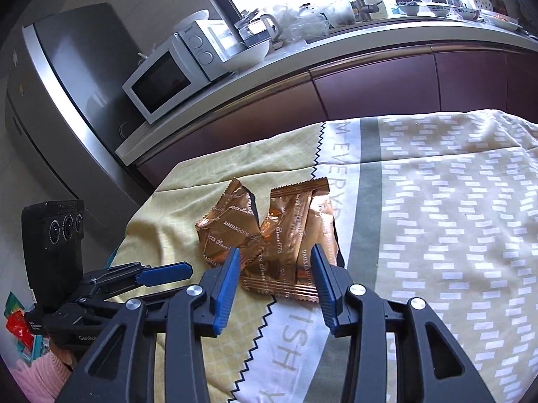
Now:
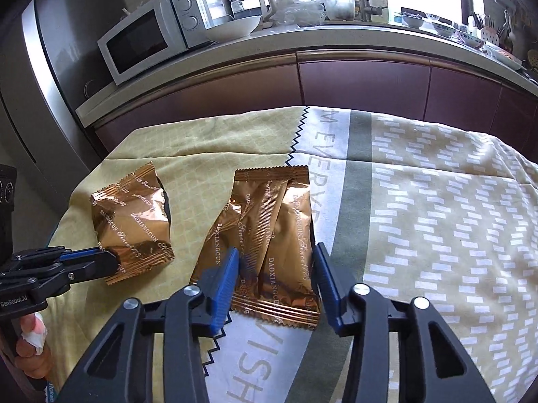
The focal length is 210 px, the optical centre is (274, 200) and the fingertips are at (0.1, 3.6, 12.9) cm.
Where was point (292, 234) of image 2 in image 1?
[319, 231]
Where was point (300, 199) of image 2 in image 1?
[323, 204]
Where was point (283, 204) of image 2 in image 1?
[310, 209]
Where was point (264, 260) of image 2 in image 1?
[299, 252]
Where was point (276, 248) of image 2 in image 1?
[308, 242]
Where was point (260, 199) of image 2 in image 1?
[292, 208]
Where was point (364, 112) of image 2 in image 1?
[371, 118]
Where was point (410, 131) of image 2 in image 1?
[412, 126]
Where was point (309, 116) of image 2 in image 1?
[326, 131]
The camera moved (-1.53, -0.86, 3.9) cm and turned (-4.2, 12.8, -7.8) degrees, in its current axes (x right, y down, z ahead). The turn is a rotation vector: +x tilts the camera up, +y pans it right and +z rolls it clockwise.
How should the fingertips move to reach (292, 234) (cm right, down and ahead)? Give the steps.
Match in image 1: (319, 231)
Lens distortion: small
Corrected for the turn = (319, 231) rotated by (4.2, -12.8, 7.8) degrees = (268, 217)
Disparity in x = 268 − 292 = -24 px
Pixels from centre = 268 − 274 = -6 px
Depth = (focal length × move right − pixels from centre × move ahead) / disparity = (210 × (-1.53) − (-6) × 3.9) / (-24) = (-321.3 − (-23.4)) / (-24) = -297.9 / (-24) = 12.4 cm
Right of the camera = (x − centre x) × depth / focal length = (292 − 274) × 12.4 / 210 = 1.1 cm
Down from the camera = (y − centre y) × depth / focal length = (234 − 200) × 12.4 / 210 = 2.0 cm
Offset = (right, down, depth) − fingertips = (1.1, 2.0, 12.4) − (0.1, 3.6, 12.9) = (1.0, -1.6, -0.5) cm
Is that point where the fingertips would close? maybe
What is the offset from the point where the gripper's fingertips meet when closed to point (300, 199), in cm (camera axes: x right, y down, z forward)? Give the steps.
Match in image 1: (323, 204)
Lens distortion: small
Corrected for the turn = (323, 204) rotated by (4.2, -12.8, 7.8) degrees = (275, 192)
Disparity in x = 275 − 300 = -25 px
Pixels from centre = 275 − 274 = 1 px
Depth = (focal length × move right − pixels from centre × move ahead) / disparity = (210 × (-1.53) − 1 × 3.9) / (-25) = (-321.3 − 3.9) / (-25) = -325.2 / (-25) = 13.0 cm
Right of the camera = (x − centre x) × depth / focal length = (300 − 274) × 13.0 / 210 = 1.6 cm
Down from the camera = (y − centre y) × depth / focal length = (199 − 200) × 13.0 / 210 = -0.1 cm
Offset = (right, down, depth) − fingertips = (1.6, -0.1, 13.0) − (0.1, 3.6, 12.9) = (1.5, -3.7, 0.1) cm
Is that point where the fingertips would close? no
